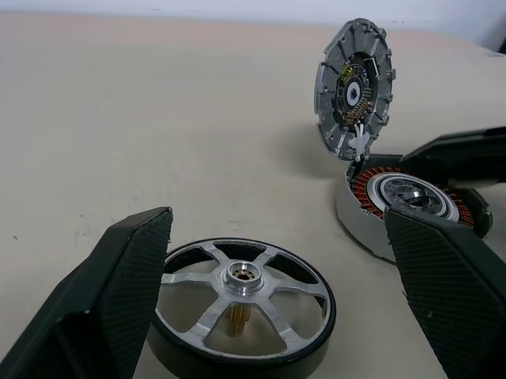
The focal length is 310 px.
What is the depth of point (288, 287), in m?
0.141
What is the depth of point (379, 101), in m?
0.233
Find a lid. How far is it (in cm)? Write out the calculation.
Location: (356, 75)
Edges: (343, 160), (364, 19)
Apparent size = √((364 - 343)² + (160 - 19)²) = 143 px
Actual size ≈ 9.0 cm
Depth = focal length × actual size / apparent size = 310 × 9.0 / 143 = 19.5 cm
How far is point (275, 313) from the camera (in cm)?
12.5
